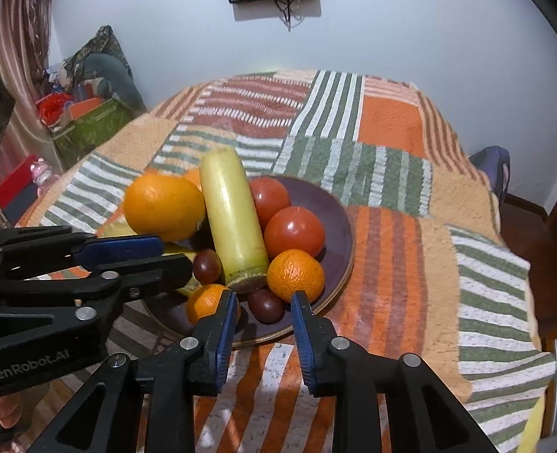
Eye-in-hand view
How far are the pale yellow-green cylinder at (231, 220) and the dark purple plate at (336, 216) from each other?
The pale yellow-green cylinder at (231, 220) and the dark purple plate at (336, 216) are 0.10 m apart.
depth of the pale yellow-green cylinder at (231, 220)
Looking through the camera, the pale yellow-green cylinder at (231, 220) is about 0.16 m away.
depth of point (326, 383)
The range from the camera to point (326, 383) is 0.06 m.
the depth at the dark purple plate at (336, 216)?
The dark purple plate at (336, 216) is at a depth of 0.21 m.
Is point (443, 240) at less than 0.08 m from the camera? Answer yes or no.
No.
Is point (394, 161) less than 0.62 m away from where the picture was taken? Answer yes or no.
Yes.
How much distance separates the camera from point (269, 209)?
The camera sees point (269, 209) at a depth of 0.20 m.
